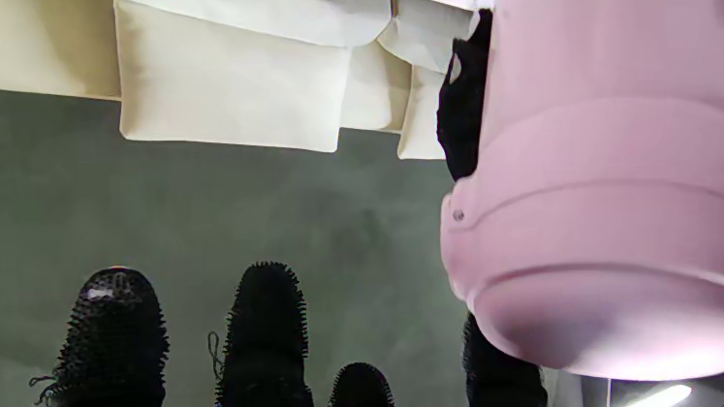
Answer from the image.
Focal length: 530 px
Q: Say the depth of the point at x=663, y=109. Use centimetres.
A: Maybe 10.2 cm.
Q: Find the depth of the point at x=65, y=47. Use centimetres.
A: It's about 55.1 cm away.
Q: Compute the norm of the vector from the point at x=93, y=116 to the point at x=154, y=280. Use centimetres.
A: Approximately 19.0 cm.
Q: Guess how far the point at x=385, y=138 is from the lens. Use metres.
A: I'd say 0.861 m.
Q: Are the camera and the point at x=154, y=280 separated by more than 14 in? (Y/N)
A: Y.
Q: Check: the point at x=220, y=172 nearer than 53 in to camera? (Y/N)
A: Y.
